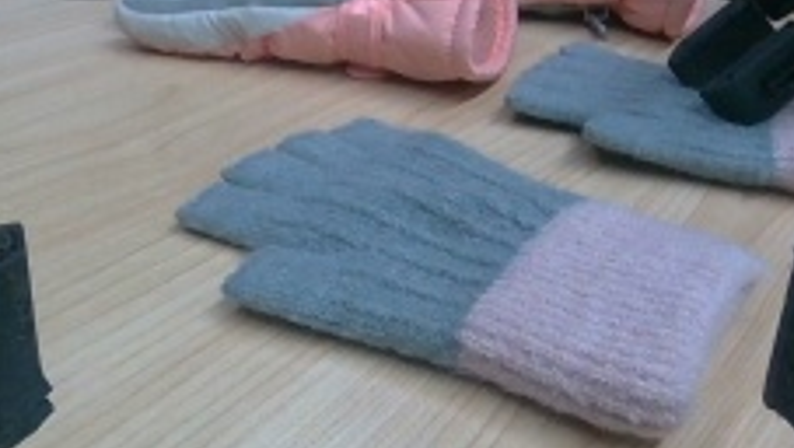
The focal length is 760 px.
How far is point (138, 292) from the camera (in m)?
0.215
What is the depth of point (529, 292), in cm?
18.7
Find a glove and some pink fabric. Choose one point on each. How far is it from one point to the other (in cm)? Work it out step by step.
Glove: pixel (428, 257), depth ≈ 21.1 cm
Pink fabric: pixel (592, 327), depth ≈ 17.4 cm
Offset in the image plane ≈ 3.6 cm
Depth offset = 21.1 − 17.4 = 3.7 cm
Total distance = √(offset in the image plane² + depth offset²) = √(3.6² + 3.7²) = 5.2 cm
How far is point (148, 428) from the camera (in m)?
0.172
